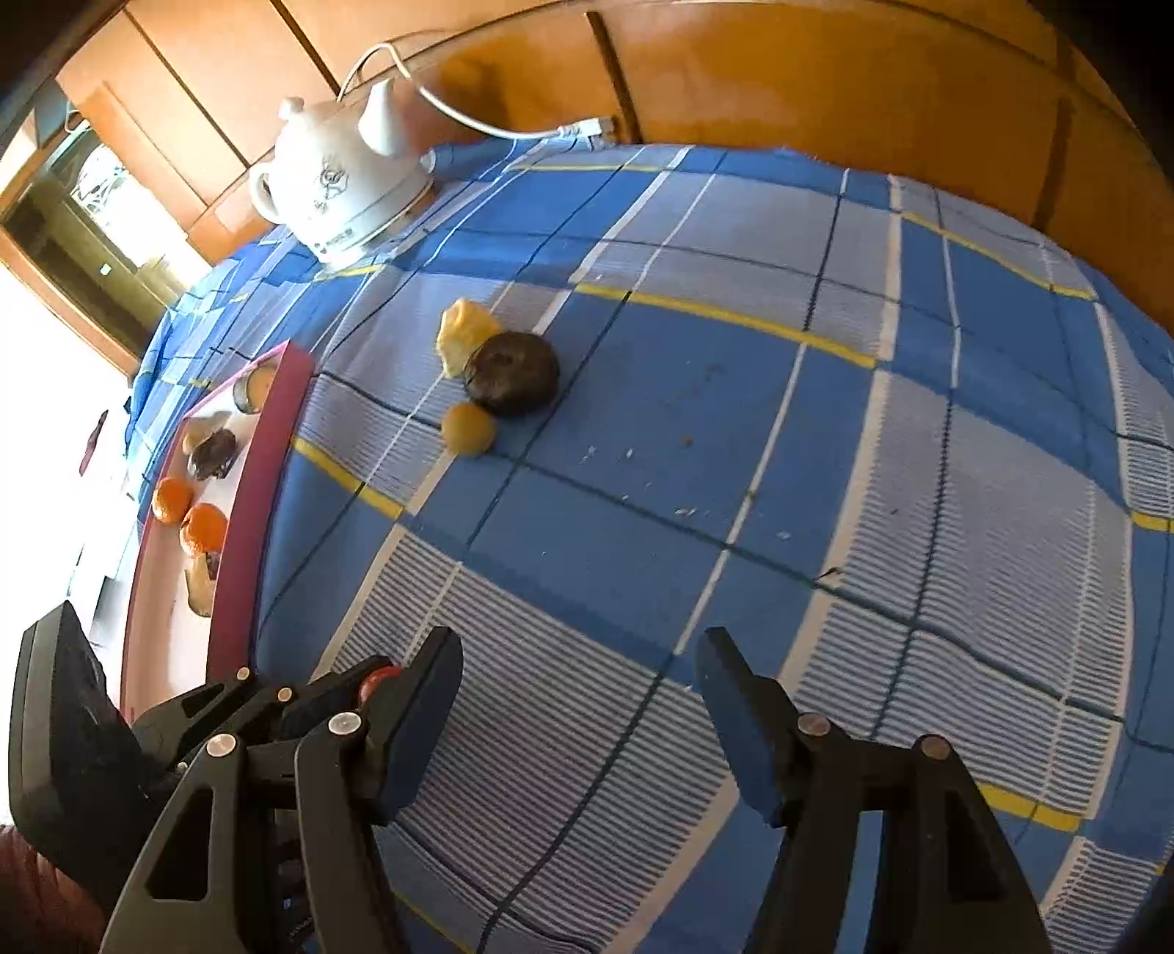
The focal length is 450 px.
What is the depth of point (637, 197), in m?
0.26
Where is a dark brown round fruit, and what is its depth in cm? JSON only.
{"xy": [511, 376], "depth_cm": 19.1}
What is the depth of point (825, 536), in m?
0.15
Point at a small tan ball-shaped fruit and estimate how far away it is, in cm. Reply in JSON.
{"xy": [467, 428], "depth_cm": 19.1}
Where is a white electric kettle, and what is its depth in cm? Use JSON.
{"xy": [344, 173], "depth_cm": 27.4}
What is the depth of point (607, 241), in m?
0.24
